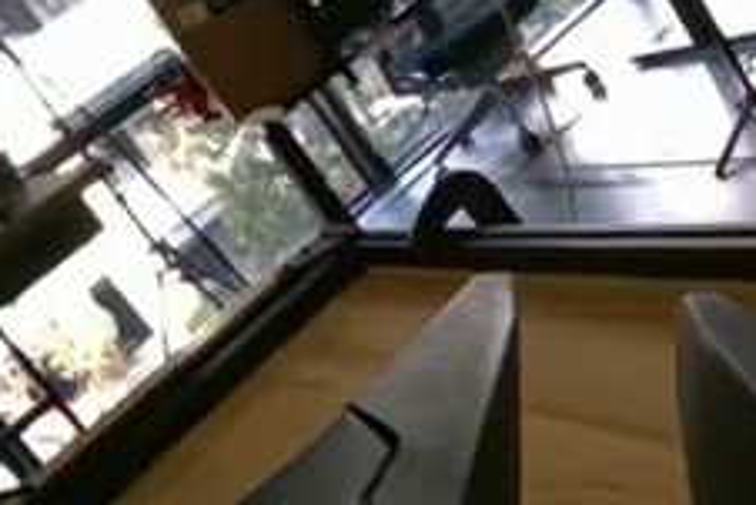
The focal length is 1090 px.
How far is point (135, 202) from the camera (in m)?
3.438
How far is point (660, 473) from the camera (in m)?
0.413
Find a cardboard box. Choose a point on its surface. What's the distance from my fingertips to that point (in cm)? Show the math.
Where the fingertips would meet: at (628, 329), depth ≈ 10.9 cm
Cardboard box: at (239, 28), depth ≈ 250.6 cm
Ahead = object depth - fingertip depth = 250.6 - 10.9 = 239.7 cm
Right of the fingertips ≈ -66.6 cm
Down from the fingertips ≈ -28.5 cm
Distance = √(ahead² + right² + down²) = √(239.7² + (-66.6)² + (-28.5)²) = 250.4 cm
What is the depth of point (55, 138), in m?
3.520
